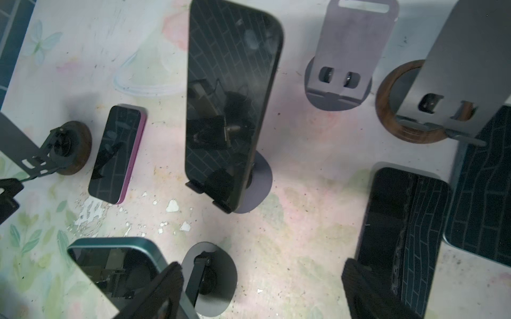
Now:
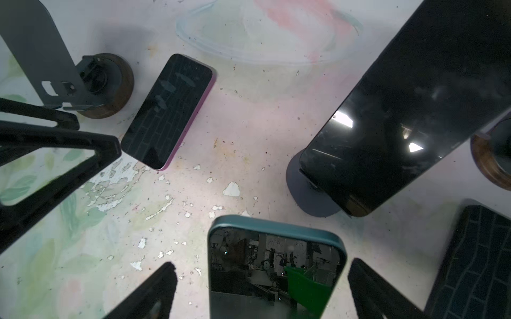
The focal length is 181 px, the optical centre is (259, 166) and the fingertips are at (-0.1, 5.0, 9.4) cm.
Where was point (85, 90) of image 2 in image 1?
[55, 157]
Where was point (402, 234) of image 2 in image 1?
[320, 212]
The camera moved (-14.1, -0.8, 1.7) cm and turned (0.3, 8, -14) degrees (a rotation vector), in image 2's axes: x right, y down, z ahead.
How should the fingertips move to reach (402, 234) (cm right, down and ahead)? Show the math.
In image 1: (320, 212)
Lens distortion: small
Corrected for the turn = (320, 212) rotated by (-0.3, -8, 14) degrees = (281, 222)
Disparity in x = 281 − 402 = -121 px
Pixels from centre = 281 − 259 = 22 px
Depth = (focal length × move right − pixels from centre × move ahead) / disparity = (181 × (-14.1) − 22 × 1.7) / (-121) = (-2552.1 − 37.4) / (-121) = -2589.5 / (-121) = 21.4 cm
Right of the camera ≈ 17.0 cm
Down from the camera ≈ 7.6 cm
From the fingertips = (right, down, depth) − fingertips = (17.0, 7.6, 21.4) − (-0.1, 5.0, 9.4) = (17.1, 2.6, 12.0) cm
Between the fingers? no
